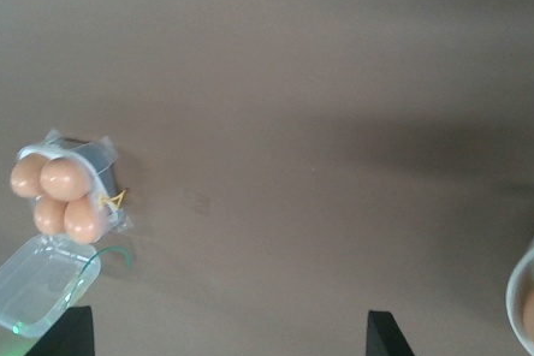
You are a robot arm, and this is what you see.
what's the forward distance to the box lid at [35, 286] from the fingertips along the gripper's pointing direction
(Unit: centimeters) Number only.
29.9

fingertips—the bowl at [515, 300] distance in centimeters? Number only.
20.6

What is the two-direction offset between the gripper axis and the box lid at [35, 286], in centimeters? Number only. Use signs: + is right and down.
-22.1, 11.4

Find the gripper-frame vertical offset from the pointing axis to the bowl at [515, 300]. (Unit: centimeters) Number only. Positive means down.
4.6

